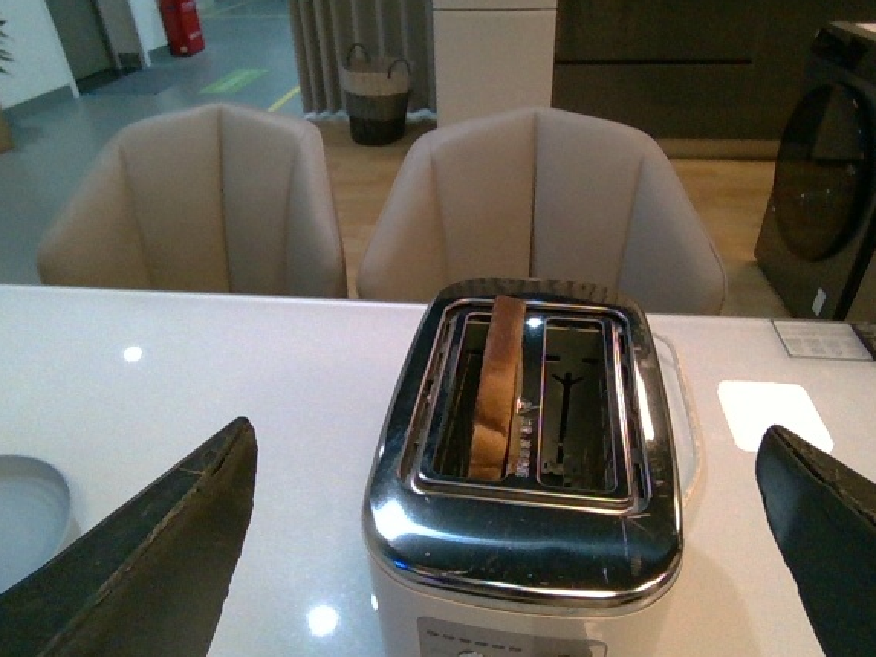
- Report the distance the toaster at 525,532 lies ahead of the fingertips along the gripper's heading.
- 10.6 centimetres
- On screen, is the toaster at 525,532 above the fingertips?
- no
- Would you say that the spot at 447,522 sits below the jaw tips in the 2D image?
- yes
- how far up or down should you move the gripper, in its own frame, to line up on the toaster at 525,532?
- 15.0 centimetres down
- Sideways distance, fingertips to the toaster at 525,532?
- 2.2 centimetres to the right
